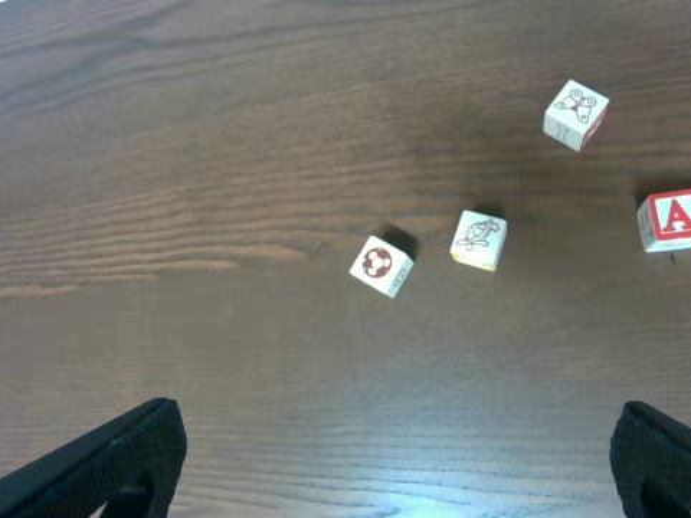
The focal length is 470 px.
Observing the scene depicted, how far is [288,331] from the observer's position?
36.2cm

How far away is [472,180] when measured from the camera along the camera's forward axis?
338 millimetres

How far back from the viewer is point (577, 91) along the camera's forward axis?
0.969 feet

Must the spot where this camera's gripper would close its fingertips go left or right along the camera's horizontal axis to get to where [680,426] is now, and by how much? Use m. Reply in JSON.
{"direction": "right", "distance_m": 0.048}

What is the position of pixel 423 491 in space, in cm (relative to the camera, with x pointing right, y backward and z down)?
(5.2, -30.4, 15.4)

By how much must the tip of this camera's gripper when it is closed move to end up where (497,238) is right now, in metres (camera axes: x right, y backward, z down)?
(0.089, -0.198, -0.047)

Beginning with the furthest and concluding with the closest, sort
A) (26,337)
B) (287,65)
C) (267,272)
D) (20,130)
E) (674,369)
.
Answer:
(20,130)
(26,337)
(287,65)
(267,272)
(674,369)

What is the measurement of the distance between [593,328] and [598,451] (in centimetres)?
7.6

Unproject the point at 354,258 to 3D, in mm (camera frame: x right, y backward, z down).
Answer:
(8, -356, -1)

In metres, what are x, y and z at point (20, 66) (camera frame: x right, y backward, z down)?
(-0.346, -0.537, -0.206)

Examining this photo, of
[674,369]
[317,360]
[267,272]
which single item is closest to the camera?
[674,369]

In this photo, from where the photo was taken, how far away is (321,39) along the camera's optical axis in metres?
0.41

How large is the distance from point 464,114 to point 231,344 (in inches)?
10.01

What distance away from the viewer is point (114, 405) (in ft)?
1.31

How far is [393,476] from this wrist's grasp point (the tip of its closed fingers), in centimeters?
24.7

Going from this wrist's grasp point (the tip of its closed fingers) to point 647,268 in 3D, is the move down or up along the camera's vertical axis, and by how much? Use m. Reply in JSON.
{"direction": "up", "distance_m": 0.028}

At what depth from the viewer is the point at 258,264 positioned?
15.12 inches

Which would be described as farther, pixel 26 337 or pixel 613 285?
pixel 26 337

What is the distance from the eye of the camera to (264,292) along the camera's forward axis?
0.38 meters

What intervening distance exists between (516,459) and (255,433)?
0.19 metres

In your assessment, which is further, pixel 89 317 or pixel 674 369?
pixel 89 317

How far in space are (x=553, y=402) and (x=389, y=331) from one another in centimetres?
11.9

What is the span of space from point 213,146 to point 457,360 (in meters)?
0.28

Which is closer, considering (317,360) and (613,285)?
(613,285)

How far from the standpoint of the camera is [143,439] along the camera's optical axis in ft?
0.28

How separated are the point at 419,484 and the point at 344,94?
304 mm

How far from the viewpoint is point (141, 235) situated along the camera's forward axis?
43.0 centimetres
